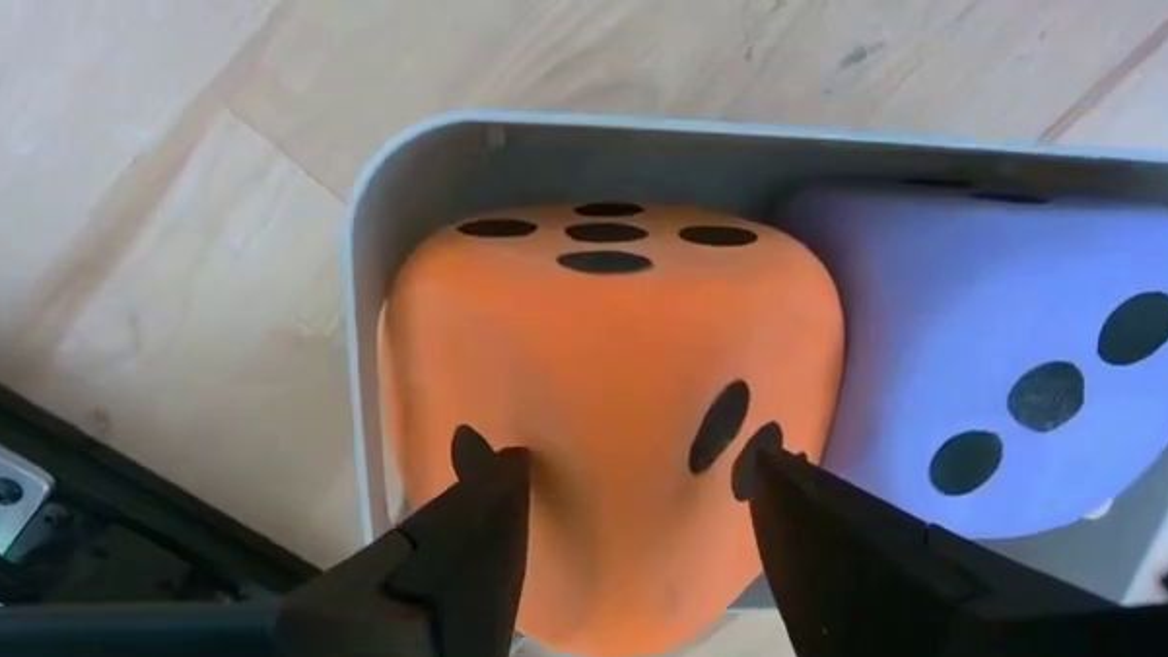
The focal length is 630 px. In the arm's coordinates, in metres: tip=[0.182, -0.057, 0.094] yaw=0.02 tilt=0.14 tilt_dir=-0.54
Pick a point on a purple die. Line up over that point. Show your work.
Purple die: pixel (1009, 380)
Spot straight below the gripper: (634, 465)
Gap right in the picture ≈ 0.083 m
Gap up in the picture ≈ 0.003 m
Picture right, in the arm's axes = (cos(yaw), sin(yaw)) = (cos(0.02), sin(0.02)) = (1.000, 0.020)
Picture up, in the arm's axes = (-sin(yaw), cos(yaw)) = (-0.020, 1.000)
Move = gap right · picture right + gap up · picture up = 0.083 · (1.000, 0.020) + 0.003 · (-0.020, 1.000) = (0.083, 0.005) m
New position = tip + move = (0.182, -0.057) + (0.083, 0.005) = (0.265, -0.052) m
Distance to move = √(0.083² + 0.005²) = 0.083 m
Lined up already (within 0.02 m)? 0.083 ≥ 0.02, so no
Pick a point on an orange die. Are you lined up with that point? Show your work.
Orange die: pixel (601, 397)
Spot straight below the gripper: (634, 465)
Gap right in the picture ≈ -0.006 m
Gap up in the picture ≈ 0.014 m
Picture right, in the arm's axes = (cos(yaw), sin(yaw)) = (cos(0.02), sin(0.02)) = (1.000, 0.020)
Picture up, in the arm's axes = (-sin(yaw), cos(yaw)) = (-0.020, 1.000)
Move = gap right · picture right + gap up · picture up = -0.006 · (1.000, 0.020) + 0.014 · (-0.020, 1.000) = (-0.006, 0.014) m
New position = tip + move = (0.182, -0.057) + (-0.006, 0.014) = (0.176, -0.043) m
Distance to move = √((-0.006)² + 0.014²) = 0.015 m
Lined up (within 0.02 m)? 0.015 < 0.02, so yes
